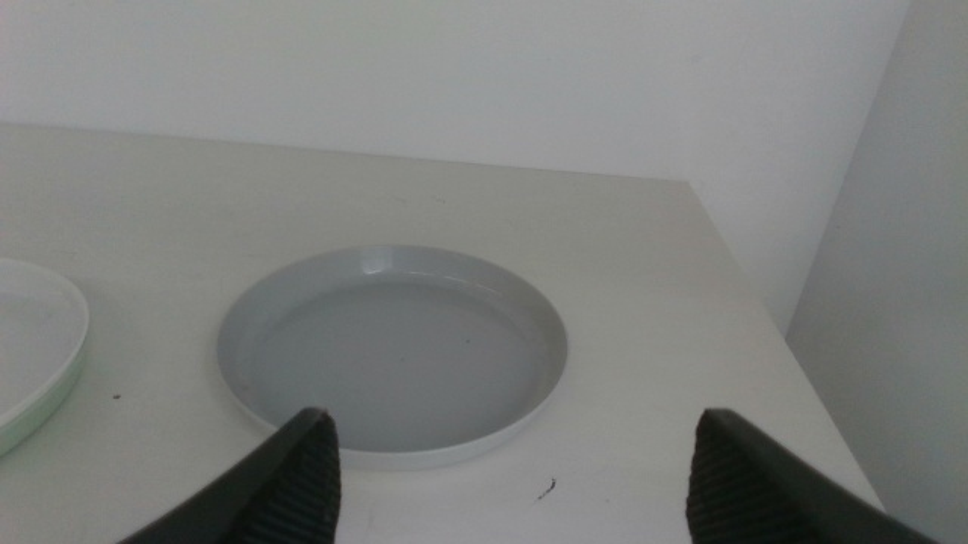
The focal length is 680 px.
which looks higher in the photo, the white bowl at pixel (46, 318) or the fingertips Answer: In the photo, the white bowl at pixel (46, 318) appears higher than the fingertips.
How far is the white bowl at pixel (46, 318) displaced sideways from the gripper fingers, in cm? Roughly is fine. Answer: Roughly 26 centimetres to the left.
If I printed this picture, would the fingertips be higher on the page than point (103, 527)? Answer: Yes.
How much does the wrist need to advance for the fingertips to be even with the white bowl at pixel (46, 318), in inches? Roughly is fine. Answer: Roughly 10 inches.
